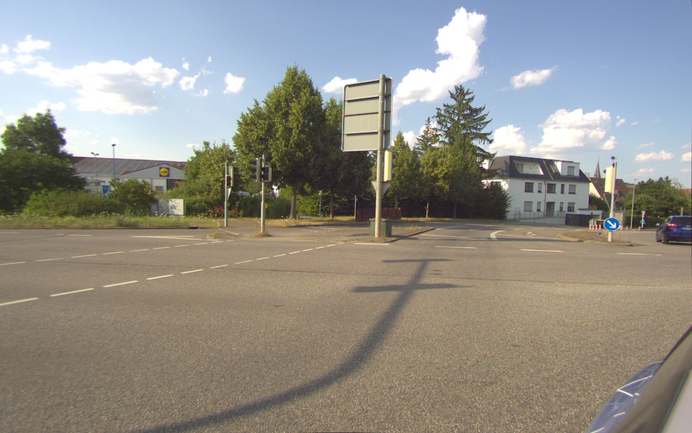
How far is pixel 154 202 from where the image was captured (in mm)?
26731

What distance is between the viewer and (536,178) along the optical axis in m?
56.2

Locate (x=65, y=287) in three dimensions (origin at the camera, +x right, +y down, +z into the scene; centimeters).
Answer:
(-451, 117, 583)

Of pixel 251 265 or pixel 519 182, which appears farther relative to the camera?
pixel 519 182

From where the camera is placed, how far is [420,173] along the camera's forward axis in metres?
36.3

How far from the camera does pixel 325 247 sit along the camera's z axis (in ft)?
38.1

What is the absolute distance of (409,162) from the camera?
34.7 m

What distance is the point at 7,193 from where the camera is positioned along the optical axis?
20341 mm

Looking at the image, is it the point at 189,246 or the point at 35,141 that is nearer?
the point at 189,246

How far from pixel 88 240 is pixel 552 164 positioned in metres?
64.4

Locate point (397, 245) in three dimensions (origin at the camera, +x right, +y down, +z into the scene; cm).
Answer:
(193, 109, 1229)

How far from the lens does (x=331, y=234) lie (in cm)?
1563

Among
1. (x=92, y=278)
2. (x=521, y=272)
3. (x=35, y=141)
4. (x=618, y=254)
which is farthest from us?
(x=35, y=141)

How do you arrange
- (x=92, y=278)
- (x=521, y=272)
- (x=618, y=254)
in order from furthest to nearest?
(x=618, y=254) → (x=521, y=272) → (x=92, y=278)

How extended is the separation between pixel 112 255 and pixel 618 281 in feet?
38.2

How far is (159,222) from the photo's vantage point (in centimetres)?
1822

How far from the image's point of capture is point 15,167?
68.4 feet

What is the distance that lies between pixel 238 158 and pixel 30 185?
1192 cm

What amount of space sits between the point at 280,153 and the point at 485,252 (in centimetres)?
1318

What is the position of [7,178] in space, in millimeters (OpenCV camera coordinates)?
(-19170, -1899, 20511)

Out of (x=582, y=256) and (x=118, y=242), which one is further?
(x=118, y=242)

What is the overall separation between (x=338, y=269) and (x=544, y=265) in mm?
5355

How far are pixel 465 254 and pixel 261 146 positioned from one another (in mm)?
14671
